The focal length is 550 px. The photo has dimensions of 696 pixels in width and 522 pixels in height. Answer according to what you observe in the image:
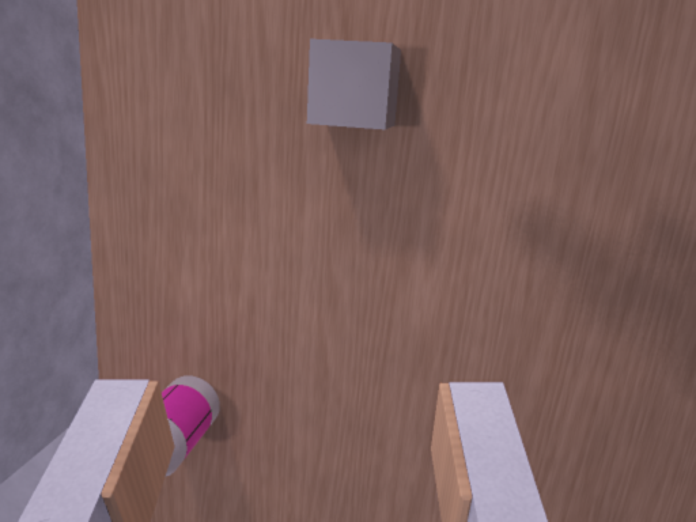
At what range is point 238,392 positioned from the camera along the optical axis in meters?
0.445

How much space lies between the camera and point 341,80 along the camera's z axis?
314 millimetres

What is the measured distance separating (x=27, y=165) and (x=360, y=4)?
61.3cm

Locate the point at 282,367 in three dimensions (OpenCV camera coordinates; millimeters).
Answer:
(-52, 84, 430)

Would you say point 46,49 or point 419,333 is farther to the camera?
point 46,49

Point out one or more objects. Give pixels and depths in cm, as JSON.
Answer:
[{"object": "block", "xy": [352, 83], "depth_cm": 31.3}]

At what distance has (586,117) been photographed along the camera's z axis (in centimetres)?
33.7

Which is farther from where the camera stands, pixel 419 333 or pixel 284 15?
pixel 419 333

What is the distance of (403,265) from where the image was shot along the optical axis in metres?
0.387

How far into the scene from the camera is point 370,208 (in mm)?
380

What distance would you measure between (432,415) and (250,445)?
0.511ft

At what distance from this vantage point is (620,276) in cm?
36.0

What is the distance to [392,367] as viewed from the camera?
1.349ft

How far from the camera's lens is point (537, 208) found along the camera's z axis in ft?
1.174

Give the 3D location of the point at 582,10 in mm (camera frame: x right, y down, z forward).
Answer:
(137, -147, 321)

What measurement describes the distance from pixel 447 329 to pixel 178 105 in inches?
9.80

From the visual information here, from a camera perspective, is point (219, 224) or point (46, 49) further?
point (46, 49)

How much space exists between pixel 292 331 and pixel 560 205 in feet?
0.691
